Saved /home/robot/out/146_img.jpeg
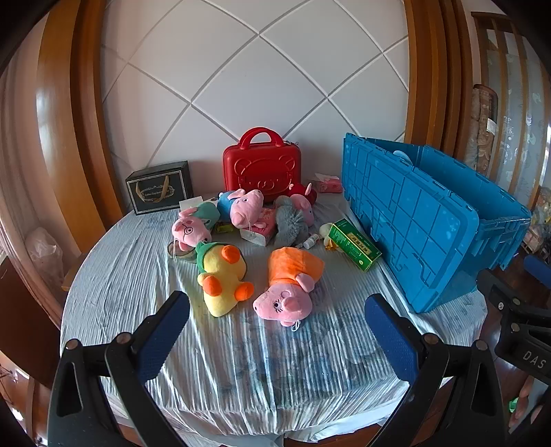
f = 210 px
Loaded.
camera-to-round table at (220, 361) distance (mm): 340
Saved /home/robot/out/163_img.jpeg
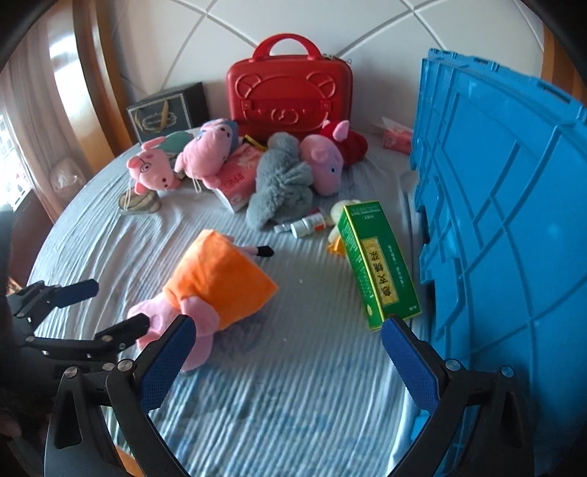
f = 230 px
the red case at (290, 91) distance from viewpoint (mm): 411
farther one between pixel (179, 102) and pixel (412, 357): pixel (179, 102)
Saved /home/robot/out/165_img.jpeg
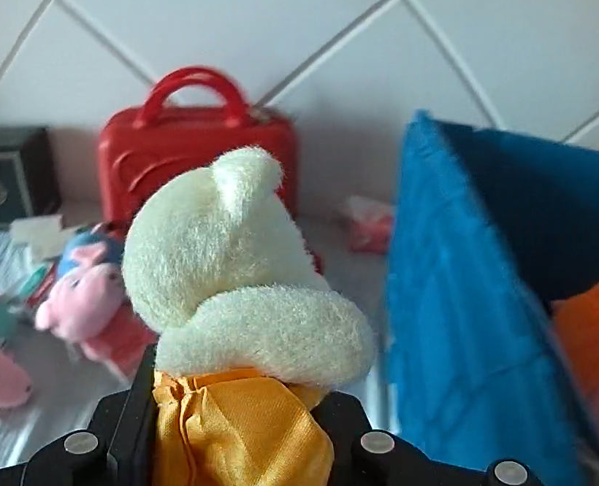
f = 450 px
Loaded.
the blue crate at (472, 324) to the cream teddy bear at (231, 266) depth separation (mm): 157
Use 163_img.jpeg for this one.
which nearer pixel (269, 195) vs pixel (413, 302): pixel (413, 302)
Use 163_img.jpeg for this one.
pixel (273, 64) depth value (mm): 367
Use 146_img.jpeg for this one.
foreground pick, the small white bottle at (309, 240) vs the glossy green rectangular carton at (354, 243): glossy green rectangular carton
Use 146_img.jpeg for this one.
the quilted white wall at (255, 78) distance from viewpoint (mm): 684
